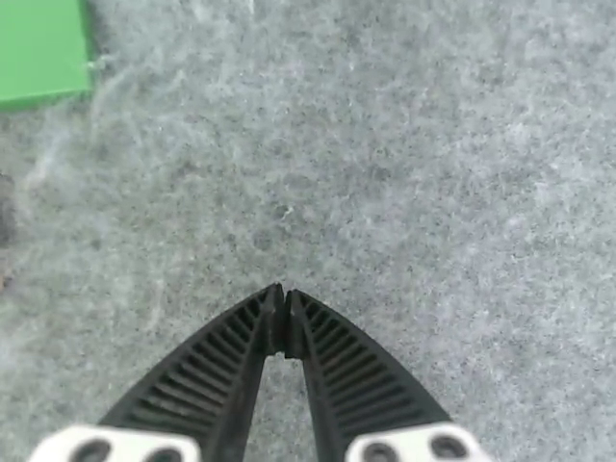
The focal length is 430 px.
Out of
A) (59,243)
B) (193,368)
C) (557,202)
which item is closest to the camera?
(193,368)

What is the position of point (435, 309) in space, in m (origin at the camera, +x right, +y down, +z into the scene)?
(0.040, 0.026, 0.146)

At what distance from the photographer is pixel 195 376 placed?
0.296 feet

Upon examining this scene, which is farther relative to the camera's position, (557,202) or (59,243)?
(557,202)

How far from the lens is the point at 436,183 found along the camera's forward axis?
14.9 cm

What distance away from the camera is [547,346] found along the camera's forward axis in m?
0.150

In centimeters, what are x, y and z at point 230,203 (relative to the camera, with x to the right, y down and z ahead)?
(-2.8, -0.9, 13.9)

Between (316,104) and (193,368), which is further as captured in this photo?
(316,104)

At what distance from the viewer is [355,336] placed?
0.104 meters

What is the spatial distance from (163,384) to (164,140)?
0.080 metres

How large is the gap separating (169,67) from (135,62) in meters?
0.011

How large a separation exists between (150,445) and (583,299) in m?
0.147

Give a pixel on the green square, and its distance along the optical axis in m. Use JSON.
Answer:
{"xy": [42, 48], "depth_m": 0.129}

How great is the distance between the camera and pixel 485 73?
15.4 centimetres

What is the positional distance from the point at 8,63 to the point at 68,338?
84 mm

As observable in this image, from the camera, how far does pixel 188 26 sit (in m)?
0.142

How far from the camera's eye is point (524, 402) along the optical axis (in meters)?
0.147

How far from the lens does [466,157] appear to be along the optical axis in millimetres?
151
